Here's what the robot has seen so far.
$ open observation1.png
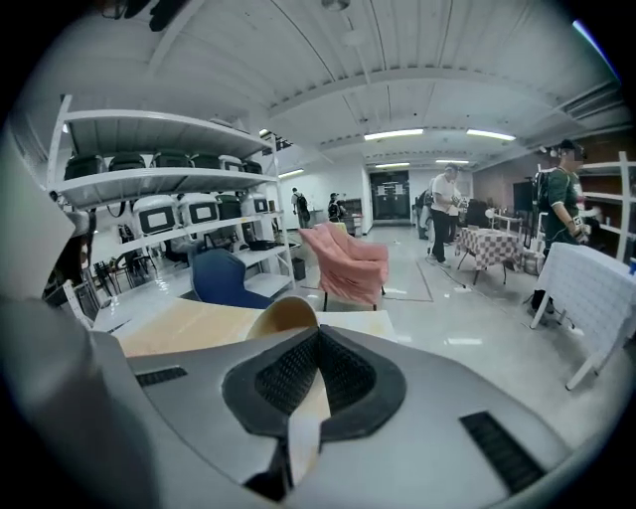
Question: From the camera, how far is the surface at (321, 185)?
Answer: I'd say 4.93 meters.

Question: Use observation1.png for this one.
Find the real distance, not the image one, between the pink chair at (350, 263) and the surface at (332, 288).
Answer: Roughly 0.31 meters in a straight line.

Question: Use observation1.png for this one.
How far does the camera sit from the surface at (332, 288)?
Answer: Close to 1.27 meters.

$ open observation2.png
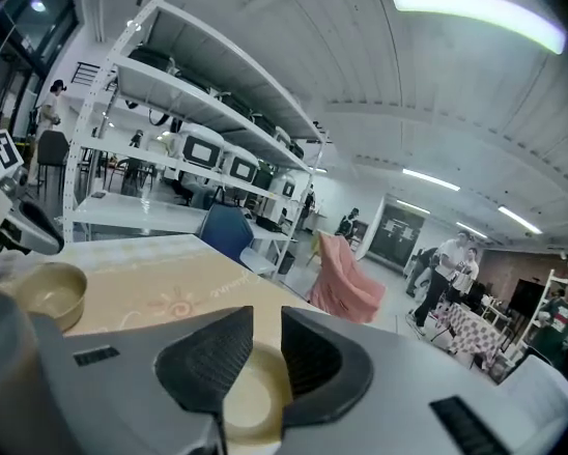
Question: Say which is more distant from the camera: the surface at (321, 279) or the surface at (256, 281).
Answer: Looks like the surface at (321, 279).

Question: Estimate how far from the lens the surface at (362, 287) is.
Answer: That's 1.43 meters.

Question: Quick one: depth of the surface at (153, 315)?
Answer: About 0.18 meters.

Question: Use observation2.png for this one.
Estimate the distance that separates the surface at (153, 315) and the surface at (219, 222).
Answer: roughly 0.92 meters

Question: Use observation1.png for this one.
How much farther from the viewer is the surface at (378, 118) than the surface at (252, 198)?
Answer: The surface at (378, 118) is farther by 0.83 meters.

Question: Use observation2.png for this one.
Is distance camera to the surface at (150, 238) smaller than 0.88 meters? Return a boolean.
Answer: true

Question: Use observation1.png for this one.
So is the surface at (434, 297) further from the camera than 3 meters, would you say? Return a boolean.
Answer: false

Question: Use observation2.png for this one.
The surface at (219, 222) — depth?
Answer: Estimated at 1.04 meters.

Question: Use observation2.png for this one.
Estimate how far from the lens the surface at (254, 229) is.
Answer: The camera is 1.65 meters from the surface at (254, 229).

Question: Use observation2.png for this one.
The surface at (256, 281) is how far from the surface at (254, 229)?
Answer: I get 1.27 meters.

